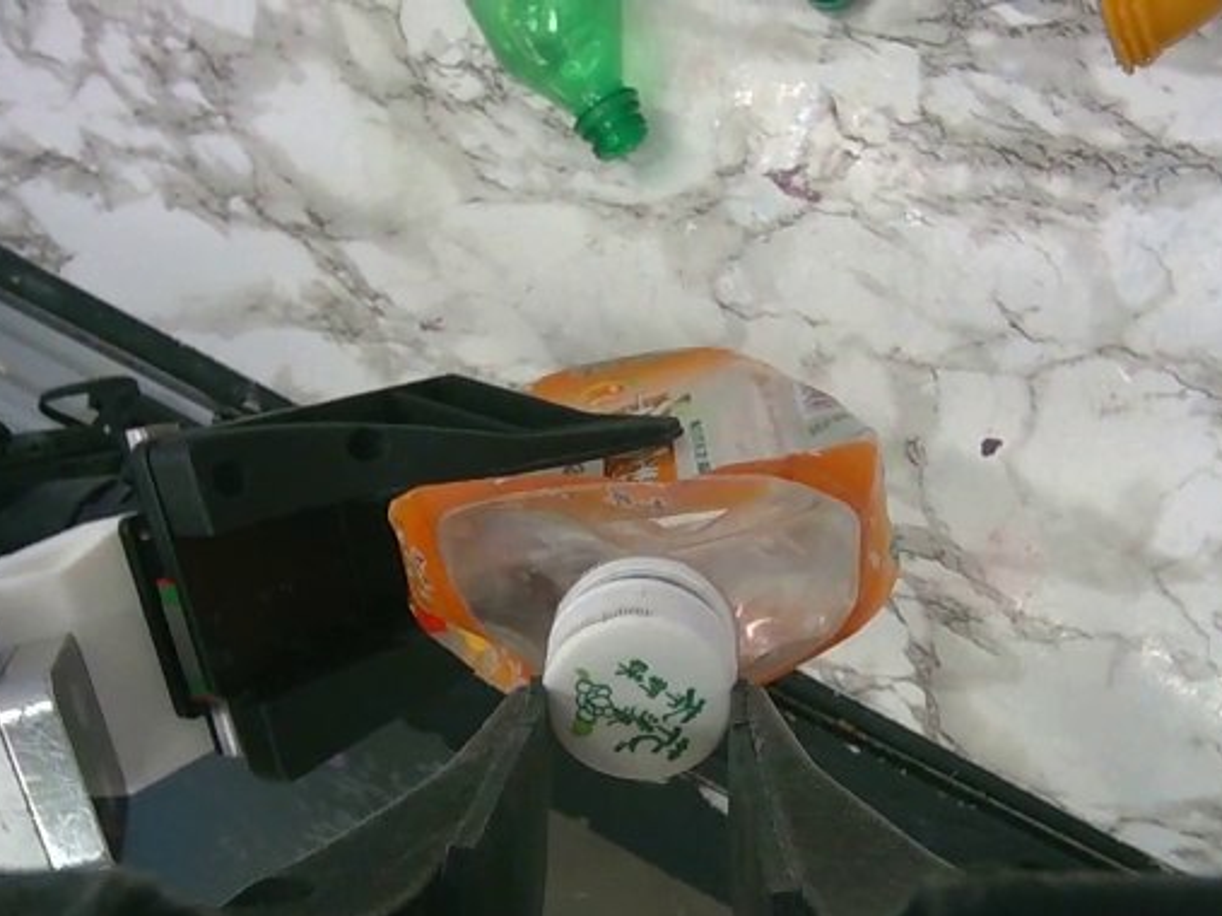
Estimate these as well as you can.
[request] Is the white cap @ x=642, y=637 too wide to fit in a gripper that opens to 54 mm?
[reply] No
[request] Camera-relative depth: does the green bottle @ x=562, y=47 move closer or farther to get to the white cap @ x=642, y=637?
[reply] closer
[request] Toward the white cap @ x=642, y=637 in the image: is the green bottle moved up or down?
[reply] down
